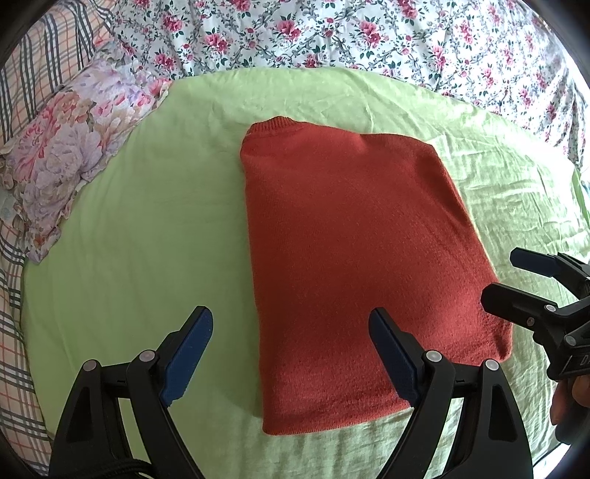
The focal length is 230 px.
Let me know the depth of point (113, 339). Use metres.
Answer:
0.167
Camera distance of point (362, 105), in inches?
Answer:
11.5
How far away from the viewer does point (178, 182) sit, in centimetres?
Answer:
25.6
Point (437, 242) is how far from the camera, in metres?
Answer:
0.171
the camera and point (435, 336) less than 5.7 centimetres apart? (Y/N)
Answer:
N
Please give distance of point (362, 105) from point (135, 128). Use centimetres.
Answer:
40.3
